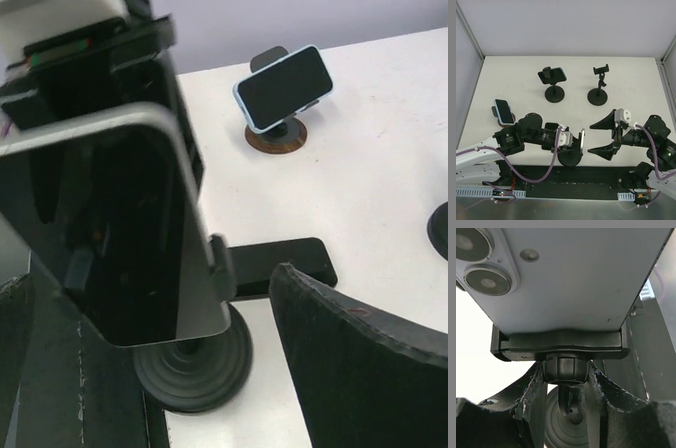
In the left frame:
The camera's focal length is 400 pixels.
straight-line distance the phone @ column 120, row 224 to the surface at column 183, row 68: 29.0 inches.
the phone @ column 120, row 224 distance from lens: 5.7 inches.
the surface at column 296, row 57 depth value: 22.9 inches.
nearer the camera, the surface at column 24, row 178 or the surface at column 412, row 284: The surface at column 24, row 178.
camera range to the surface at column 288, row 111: 22.7 inches.
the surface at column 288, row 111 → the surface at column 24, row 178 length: 19.6 inches.
